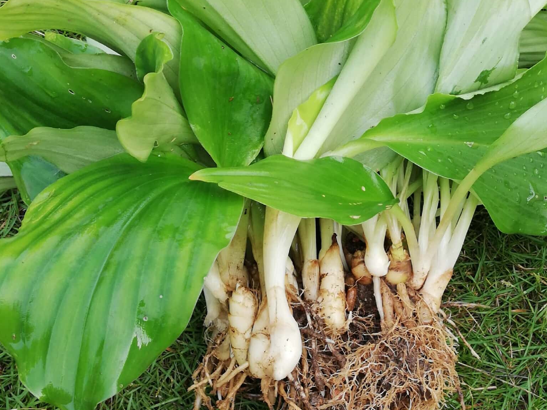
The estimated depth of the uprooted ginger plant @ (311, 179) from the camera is 0.359 metres.
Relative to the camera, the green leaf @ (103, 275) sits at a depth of 0.347 metres.
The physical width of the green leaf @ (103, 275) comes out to 0.103 metres.
